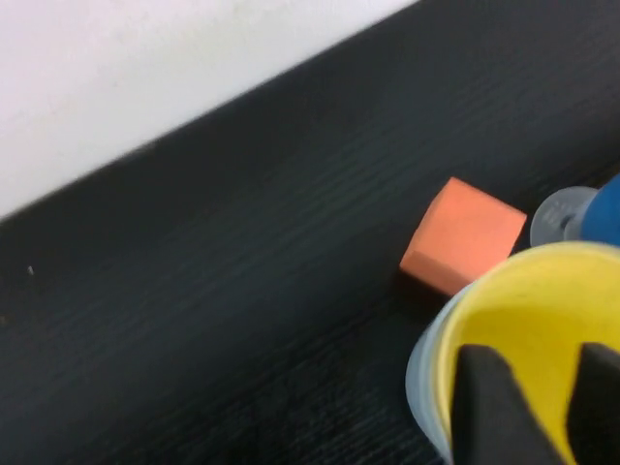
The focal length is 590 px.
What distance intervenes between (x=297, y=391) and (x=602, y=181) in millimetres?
206

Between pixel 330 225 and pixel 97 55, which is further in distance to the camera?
pixel 330 225

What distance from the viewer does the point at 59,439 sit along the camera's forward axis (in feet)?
0.924

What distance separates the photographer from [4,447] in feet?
0.916

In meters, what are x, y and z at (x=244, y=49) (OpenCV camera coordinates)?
(-0.036, -0.099, 0.312)

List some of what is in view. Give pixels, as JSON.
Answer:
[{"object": "orange block", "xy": [463, 236]}]

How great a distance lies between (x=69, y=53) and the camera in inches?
9.54

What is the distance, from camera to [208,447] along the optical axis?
0.283 m

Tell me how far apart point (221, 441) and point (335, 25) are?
23.5 centimetres

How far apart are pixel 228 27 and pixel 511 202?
17.7 cm

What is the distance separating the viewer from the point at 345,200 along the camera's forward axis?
32.6 cm

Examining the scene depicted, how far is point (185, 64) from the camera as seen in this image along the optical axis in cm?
29.3

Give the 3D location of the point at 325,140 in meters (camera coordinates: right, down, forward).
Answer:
(0.007, -0.056, 0.337)

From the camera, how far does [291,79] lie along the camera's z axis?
349 millimetres

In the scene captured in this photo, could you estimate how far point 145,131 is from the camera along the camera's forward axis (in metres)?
0.324

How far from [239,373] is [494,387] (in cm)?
21.6

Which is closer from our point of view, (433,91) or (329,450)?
(329,450)
